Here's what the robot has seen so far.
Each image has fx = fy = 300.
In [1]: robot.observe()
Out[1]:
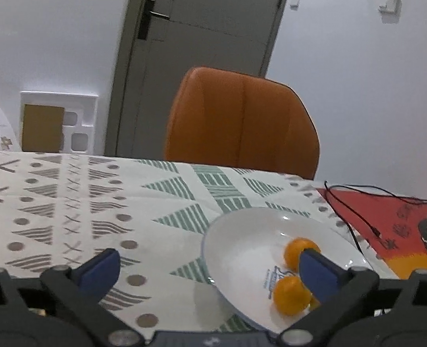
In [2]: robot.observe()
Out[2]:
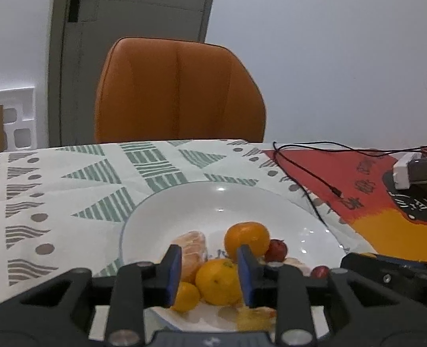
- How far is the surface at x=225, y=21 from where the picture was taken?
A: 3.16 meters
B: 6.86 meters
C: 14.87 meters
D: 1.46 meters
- D
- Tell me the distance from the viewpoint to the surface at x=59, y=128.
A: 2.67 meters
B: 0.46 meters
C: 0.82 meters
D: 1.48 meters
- D
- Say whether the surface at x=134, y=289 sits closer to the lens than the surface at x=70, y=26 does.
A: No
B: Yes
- B
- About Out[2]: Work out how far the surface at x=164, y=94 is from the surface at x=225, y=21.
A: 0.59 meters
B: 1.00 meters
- B
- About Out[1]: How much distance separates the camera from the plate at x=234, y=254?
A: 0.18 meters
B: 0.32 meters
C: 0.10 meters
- B
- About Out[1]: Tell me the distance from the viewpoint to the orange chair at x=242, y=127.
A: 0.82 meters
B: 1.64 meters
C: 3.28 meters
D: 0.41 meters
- A
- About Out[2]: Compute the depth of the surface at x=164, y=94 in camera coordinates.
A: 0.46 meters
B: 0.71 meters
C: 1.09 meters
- B
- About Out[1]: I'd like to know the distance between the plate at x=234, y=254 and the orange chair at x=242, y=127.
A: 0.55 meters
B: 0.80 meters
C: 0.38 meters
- A
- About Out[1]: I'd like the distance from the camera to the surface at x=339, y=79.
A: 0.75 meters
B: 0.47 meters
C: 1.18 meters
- C
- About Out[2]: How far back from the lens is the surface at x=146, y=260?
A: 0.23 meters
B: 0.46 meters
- A
